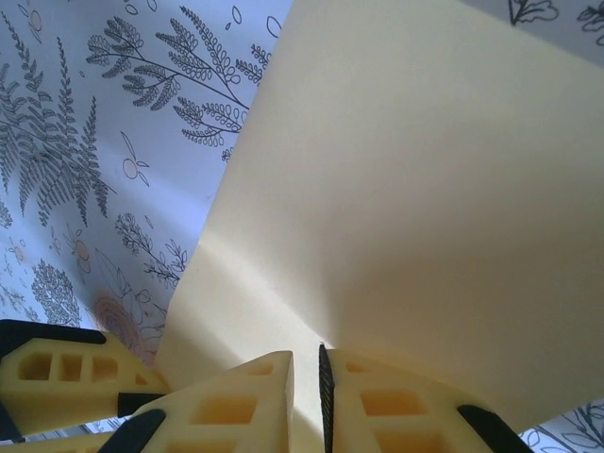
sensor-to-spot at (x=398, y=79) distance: 80 millimetres
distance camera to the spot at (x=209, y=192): 121 millimetres
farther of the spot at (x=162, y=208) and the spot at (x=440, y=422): the spot at (x=162, y=208)
